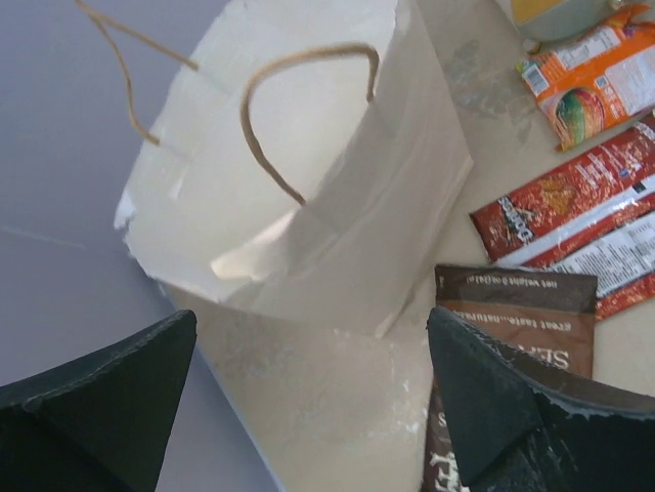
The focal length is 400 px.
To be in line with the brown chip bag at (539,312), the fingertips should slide 23.4 centimeters to the right.
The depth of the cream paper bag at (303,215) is 25.0 centimeters.
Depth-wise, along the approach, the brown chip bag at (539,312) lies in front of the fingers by 15.6 centimeters.
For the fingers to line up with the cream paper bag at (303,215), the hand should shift 0.9 centimeters to the left.
